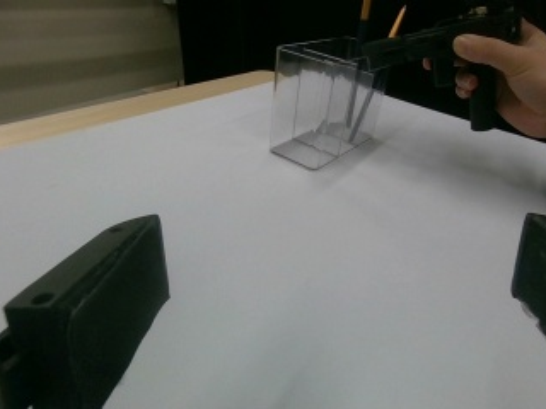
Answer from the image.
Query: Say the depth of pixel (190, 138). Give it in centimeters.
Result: 38.8 cm.
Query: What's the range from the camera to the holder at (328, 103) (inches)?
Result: 12.7 in.
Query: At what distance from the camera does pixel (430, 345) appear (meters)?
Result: 0.201 m.
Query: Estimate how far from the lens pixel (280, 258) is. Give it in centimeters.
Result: 25.2 cm.
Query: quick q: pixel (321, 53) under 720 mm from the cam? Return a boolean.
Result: True
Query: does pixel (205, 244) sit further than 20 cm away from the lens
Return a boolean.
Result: True
